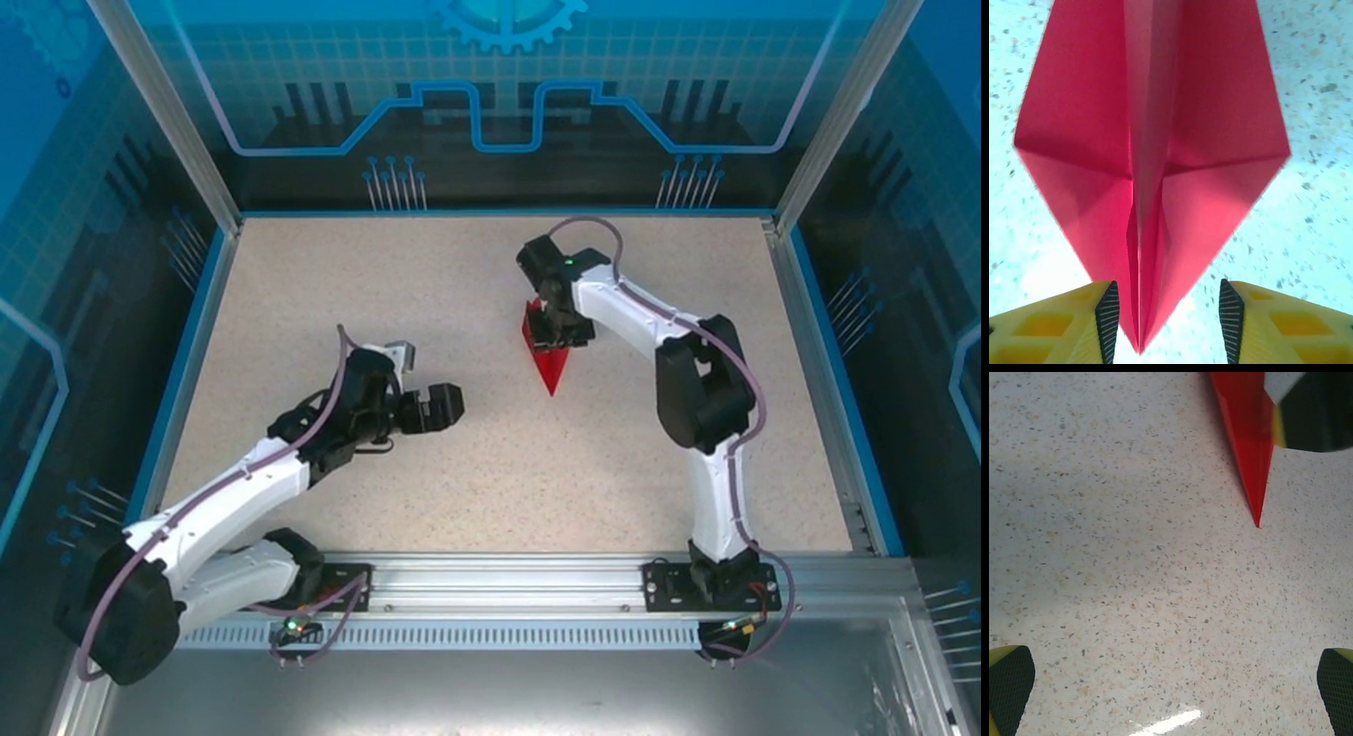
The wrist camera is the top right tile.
Query: Please report the distance between the lens and the paper plane at x=1149, y=151. No need to be exact.
Result: 12 centimeters.
Query: Which is at less depth: the point at x=1204, y=296 or the point at x=1144, y=225?
Result: The point at x=1144, y=225.
Query: Estimate how far the point at x=1012, y=114 lies from the paper plane at x=1149, y=151 in the physical scene. No need to be exact.
Result: 7 centimeters.
Query: Range to the point at x=1012, y=114? No need to be exact.
Result: 13 centimeters.
Query: In this picture, how far from the camera is the point at x=1297, y=35? No need to be exact.
Result: 12 centimeters.
Query: What's the z-distance of the point at x=1327, y=80 from the camera? No need to be exact.
Result: 13 centimeters.
Query: For the log: distance between the point at x=1327, y=80 and the point at x=1144, y=225? No need to be exact.
Result: 10 centimeters.
